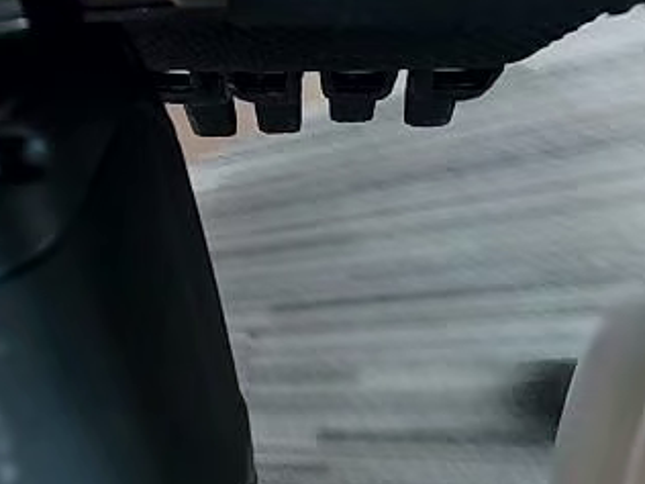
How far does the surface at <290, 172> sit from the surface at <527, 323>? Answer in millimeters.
332 millimetres
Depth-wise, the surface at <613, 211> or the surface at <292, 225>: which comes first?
the surface at <613, 211>
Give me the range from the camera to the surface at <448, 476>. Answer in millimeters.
598 millimetres
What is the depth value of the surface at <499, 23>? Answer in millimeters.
73 millimetres
